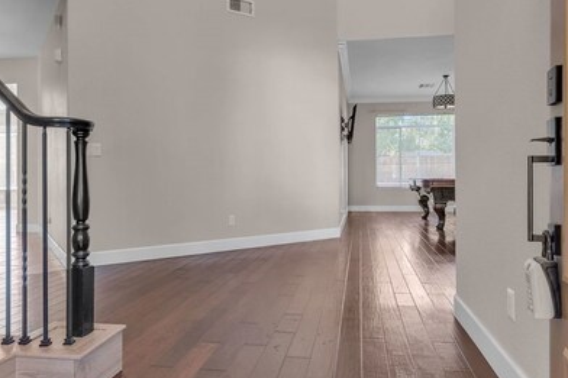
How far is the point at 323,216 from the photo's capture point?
5885 mm

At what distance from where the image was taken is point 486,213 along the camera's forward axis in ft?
6.90

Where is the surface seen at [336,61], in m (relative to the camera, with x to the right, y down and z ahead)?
(0.71, -1.73, 5.91)

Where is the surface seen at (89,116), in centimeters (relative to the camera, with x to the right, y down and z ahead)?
(-185, -69, 415)

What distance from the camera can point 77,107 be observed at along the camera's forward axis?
13.4ft

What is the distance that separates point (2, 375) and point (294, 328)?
4.71 feet

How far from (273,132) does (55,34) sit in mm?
2609

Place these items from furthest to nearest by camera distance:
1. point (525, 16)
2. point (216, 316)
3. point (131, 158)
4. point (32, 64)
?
point (32, 64), point (131, 158), point (216, 316), point (525, 16)

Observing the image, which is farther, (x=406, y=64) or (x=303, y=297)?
(x=406, y=64)

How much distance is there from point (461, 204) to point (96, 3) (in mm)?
3725

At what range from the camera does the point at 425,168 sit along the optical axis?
10755 millimetres

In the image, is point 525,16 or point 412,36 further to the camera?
point 412,36

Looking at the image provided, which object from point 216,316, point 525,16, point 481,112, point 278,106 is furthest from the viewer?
point 278,106

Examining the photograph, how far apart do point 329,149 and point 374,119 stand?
208 inches

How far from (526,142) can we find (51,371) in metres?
1.96

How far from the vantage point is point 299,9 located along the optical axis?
550 cm

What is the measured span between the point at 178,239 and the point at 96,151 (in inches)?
48.3

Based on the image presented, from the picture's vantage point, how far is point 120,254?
4.32 m

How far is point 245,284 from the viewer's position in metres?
3.55

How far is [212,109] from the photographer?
4.84 meters

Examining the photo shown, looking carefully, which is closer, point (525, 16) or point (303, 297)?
point (525, 16)

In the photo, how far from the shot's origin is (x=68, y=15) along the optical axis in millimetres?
4006

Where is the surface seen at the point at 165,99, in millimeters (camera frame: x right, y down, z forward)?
(-1226, -936, 4532)
